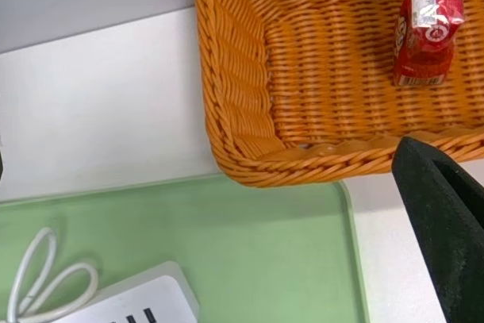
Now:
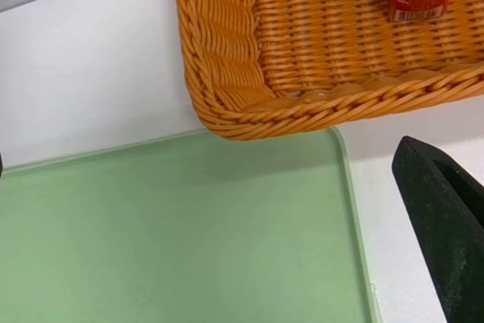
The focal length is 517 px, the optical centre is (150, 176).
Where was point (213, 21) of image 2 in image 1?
[233, 73]
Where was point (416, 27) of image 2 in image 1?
[417, 92]
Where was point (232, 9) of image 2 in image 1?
[248, 64]
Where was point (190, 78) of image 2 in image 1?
[210, 125]
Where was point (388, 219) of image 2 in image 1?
[388, 270]
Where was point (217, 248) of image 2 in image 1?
[223, 289]
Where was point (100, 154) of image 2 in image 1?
[111, 191]
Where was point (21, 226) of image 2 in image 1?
[28, 257]
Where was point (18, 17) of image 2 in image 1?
[37, 55]
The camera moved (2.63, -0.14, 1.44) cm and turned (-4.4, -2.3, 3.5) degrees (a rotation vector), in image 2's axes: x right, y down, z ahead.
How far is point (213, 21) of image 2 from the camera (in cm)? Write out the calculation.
In image 1: (233, 73)
Lens distortion: small
Corrected for the turn = (233, 73) rotated by (4.4, 2.3, -3.5) degrees = (248, 24)
Shift in x = 248 - 213 = 35 px
Pixels from centre = 248 - 150 = 98 px
Depth = (focal length * move right - pixels from centre * move ahead) / shift = (517 * 2.63 - 98 * 1.44) / 35 = (1359.71 - 141.12) / 35 = 1218.59 / 35 = 34.8 cm
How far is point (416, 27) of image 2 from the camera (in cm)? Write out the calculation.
In image 1: (417, 92)
Lens distortion: small
Corrected for the turn = (417, 92) rotated by (4.4, 2.3, -3.5) degrees = (442, 31)
Shift in x = 442 - 416 = 26 px
Pixels from centre = 442 - 150 = 292 px
Depth = (focal length * move right - pixels from centre * move ahead) / shift = (517 * 2.63 - 292 * 1.44) / 26 = (1359.71 - 420.48) / 26 = 939.23 / 26 = 36.1 cm
